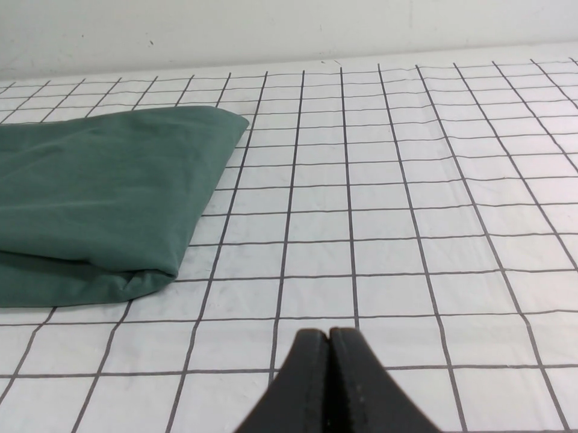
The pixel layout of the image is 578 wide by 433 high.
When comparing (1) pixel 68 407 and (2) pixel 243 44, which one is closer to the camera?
(1) pixel 68 407

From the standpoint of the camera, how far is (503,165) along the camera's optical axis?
0.46 m

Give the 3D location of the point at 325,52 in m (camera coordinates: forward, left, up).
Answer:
(0.741, -0.049, 0.222)

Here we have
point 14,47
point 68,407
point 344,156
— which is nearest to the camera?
point 68,407

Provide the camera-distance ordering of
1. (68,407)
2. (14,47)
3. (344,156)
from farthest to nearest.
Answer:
(14,47), (344,156), (68,407)

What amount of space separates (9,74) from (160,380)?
2.037ft

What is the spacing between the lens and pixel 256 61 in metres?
0.75

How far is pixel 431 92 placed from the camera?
0.61 m

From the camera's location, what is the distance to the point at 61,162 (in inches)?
17.88

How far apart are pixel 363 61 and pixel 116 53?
32.6cm

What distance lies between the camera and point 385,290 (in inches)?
13.12

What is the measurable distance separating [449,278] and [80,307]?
23.1cm

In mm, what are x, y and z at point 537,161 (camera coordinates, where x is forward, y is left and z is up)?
(465, -214, 47)

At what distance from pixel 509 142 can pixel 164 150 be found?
1.011 ft

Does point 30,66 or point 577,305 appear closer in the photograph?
point 577,305

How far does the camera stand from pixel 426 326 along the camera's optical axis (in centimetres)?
30.6

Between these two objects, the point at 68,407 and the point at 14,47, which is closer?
the point at 68,407

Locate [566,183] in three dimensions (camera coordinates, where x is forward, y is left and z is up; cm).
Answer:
(43.7, -22.5, 2.7)

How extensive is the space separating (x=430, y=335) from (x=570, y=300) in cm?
9.0

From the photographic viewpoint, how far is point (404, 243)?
373 mm

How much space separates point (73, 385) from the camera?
29.5 cm

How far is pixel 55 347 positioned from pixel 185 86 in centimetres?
41.4

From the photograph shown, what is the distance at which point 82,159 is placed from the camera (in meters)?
0.46
